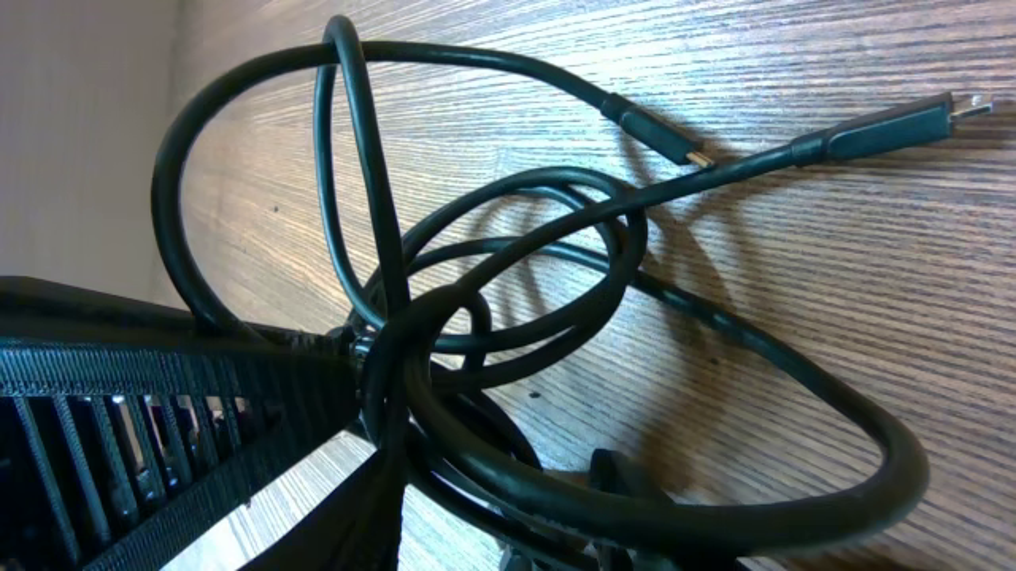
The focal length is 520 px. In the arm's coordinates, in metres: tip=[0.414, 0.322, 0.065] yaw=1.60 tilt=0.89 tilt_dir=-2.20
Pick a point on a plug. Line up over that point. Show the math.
Plug: at (915, 124)
Spot straight below the gripper: (683, 418)
Gap right in the image ≈ 0.057 m
Gap up in the image ≈ 0.068 m
Image right, in the arm's axes = (cos(yaw), sin(yaw)) = (cos(1.60), sin(1.60)) = (-0.029, 1.000)
Image up, in the arm's axes = (-sin(yaw), cos(yaw)) = (-1.000, -0.029)
Move = gap right × image right + gap up × image up = 0.057 × (-0.029, 1.000) + 0.068 × (-1.000, -0.029) = (-0.070, 0.055) m
Goal = tip + move = (0.414, 0.322) + (-0.070, 0.055) = (0.344, 0.377) m
Length of the move = √((-0.070)² + 0.055²) = 0.089 m
Lined up before the move (within 0.02 m)? 0.089 ≥ 0.02, so no
